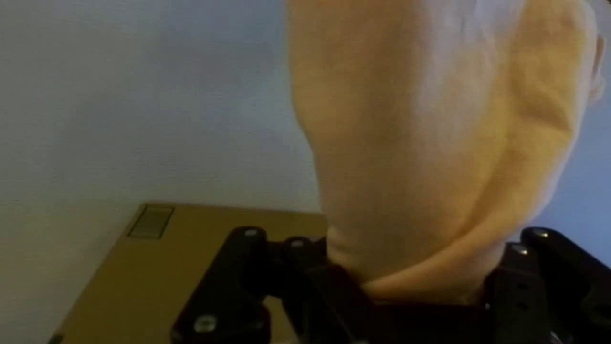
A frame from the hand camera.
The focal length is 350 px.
[request] Is the box wall at (157, 272) more distant from the camera than 200mm?
A. Yes B. No
[reply] A
[request] How far is the spot at (57, 279) away from the box wall at (157, 272)?
A. 287mm B. 145mm
[reply] A
[request] Which one is closer to the lens, the spot at (224, 141) or the spot at (57, 279), in this image?
A. the spot at (224, 141) B. the spot at (57, 279)
[reply] A
[request] Is the spot at (590, 263) more distant from the camera than 160mm?
A. Yes B. No
[reply] B
[request] dist the spot at (590, 263) to the spot at (224, 141)?
A. 601mm B. 413mm C. 284mm D. 195mm
[reply] B
[request] Checking: how far is the spot at (267, 211) from my camera right now?
A. 846mm B. 301mm C. 1417mm D. 505mm
[reply] D
[request] What's the length of the vector from the spot at (485, 259) to the spot at (267, 211)?
A. 428mm B. 2021mm C. 930mm D. 197mm
[reply] A
